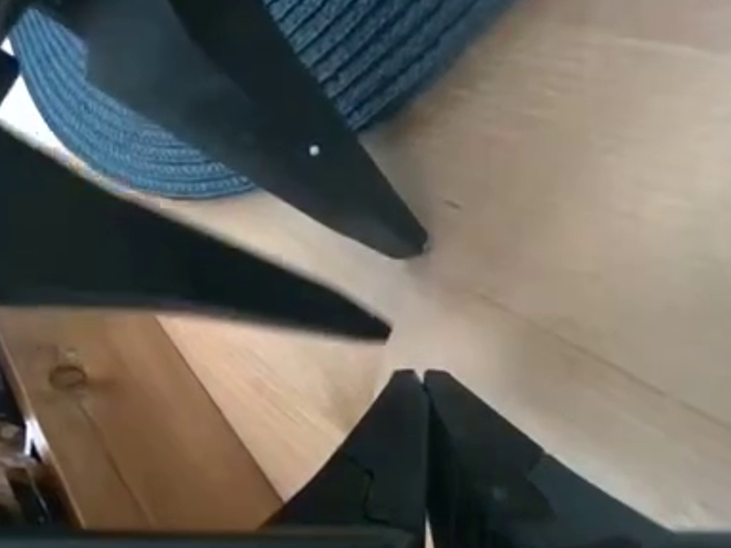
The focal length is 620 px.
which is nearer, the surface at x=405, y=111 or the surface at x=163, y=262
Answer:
the surface at x=163, y=262
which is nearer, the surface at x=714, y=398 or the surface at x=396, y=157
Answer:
the surface at x=714, y=398
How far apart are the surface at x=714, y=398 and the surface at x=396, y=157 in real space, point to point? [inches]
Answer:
2.7 in
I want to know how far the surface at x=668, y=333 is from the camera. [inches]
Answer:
3.3 in
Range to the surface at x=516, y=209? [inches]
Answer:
4.0 in
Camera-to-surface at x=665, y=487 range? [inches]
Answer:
3.4 in
